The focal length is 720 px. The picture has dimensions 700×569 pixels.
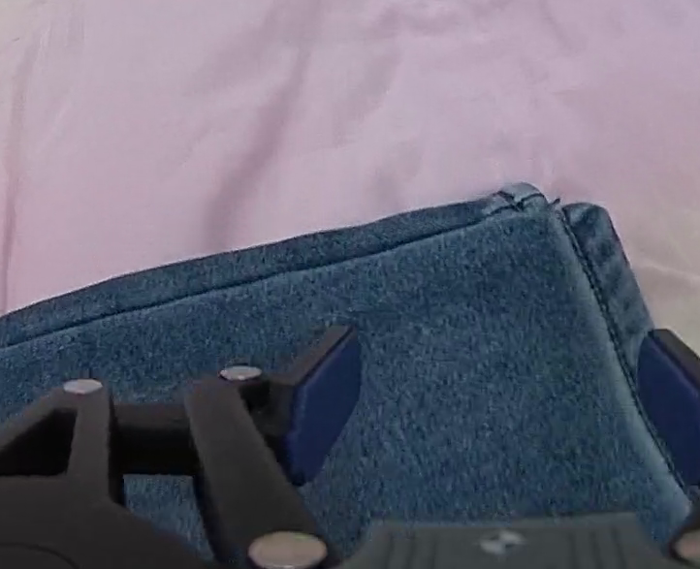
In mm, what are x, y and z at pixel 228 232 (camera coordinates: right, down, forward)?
(-45, -18, 264)

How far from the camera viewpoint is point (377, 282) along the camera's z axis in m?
0.22

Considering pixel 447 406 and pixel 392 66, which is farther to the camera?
pixel 392 66

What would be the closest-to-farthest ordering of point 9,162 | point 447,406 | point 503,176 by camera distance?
1. point 447,406
2. point 503,176
3. point 9,162

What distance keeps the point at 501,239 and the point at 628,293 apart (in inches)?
1.62

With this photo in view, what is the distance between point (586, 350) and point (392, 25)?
174 millimetres

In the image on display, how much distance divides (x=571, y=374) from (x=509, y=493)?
3.9 centimetres

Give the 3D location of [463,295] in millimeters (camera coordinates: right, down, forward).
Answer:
(33, 3, 212)

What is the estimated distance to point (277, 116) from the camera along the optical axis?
0.938 ft

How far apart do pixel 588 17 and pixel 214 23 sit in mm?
169

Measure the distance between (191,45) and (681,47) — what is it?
0.701ft

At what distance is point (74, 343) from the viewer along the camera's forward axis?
0.23 metres

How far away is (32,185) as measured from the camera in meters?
0.30

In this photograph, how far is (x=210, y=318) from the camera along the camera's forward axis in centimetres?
22.7

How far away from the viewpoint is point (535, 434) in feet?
0.65

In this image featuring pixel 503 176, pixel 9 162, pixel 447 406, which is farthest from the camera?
pixel 9 162

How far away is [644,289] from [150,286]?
161mm

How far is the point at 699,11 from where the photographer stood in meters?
0.26

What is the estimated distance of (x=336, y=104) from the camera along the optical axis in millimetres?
285

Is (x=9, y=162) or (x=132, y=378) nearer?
(x=132, y=378)

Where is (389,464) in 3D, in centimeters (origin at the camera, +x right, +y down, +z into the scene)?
(1.0, 5.2, 20.3)

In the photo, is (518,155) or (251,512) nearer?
(251,512)

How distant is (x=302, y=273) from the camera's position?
0.23 m
